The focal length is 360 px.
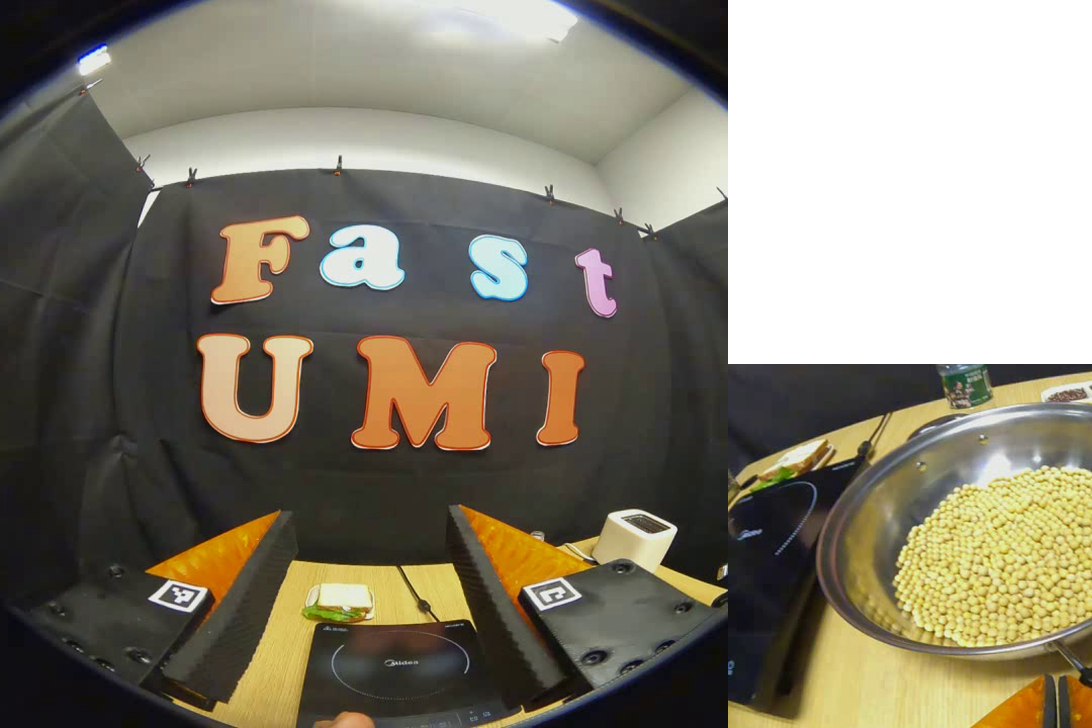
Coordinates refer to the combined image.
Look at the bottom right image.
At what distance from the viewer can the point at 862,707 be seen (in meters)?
0.205

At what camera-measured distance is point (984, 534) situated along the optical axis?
251mm

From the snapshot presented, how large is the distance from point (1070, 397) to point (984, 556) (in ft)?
1.215

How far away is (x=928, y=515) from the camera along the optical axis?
29.7cm

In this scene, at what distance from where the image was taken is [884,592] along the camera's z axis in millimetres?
243

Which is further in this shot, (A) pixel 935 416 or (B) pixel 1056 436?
(A) pixel 935 416

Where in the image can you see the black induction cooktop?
(741,577)

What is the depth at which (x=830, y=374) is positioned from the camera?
0.697 m

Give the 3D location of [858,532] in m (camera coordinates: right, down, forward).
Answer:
(-0.040, -0.011, 0.265)

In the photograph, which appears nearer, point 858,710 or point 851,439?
point 858,710

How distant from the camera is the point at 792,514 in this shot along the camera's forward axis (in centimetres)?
37.0

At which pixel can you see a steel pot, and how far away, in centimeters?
[865, 523], 27.3 centimeters

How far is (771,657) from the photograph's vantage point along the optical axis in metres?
0.222

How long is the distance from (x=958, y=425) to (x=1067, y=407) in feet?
0.321

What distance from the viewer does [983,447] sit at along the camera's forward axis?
0.971ft

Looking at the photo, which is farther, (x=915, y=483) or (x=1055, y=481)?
(x=915, y=483)

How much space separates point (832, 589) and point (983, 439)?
0.196 meters

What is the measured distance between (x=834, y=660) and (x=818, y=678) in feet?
0.066

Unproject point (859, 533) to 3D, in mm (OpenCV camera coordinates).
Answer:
(-39, -10, 265)
